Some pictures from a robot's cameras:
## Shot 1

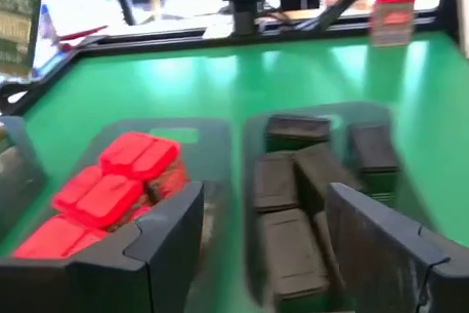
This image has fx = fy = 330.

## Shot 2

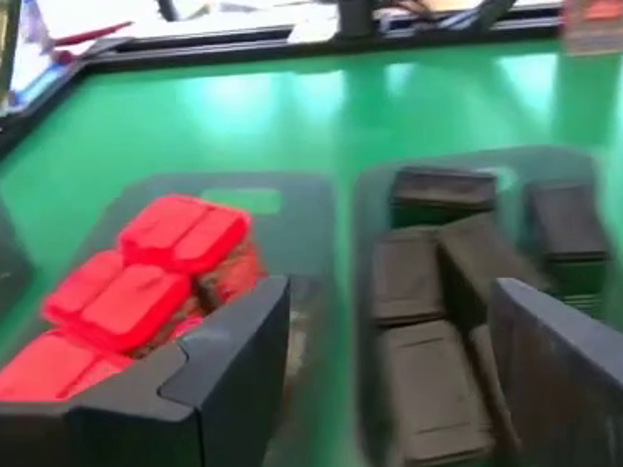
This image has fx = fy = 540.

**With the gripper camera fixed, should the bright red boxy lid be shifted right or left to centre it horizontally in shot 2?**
Right

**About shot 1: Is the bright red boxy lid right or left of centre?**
Left

